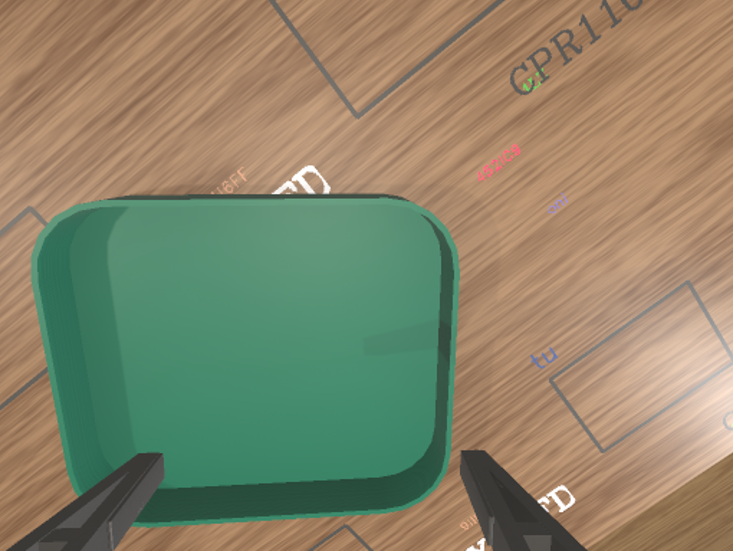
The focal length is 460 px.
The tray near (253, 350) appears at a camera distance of 18 cm.
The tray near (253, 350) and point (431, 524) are 11 cm apart.
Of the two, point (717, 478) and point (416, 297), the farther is point (717, 478).
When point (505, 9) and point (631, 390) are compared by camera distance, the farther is point (631, 390).
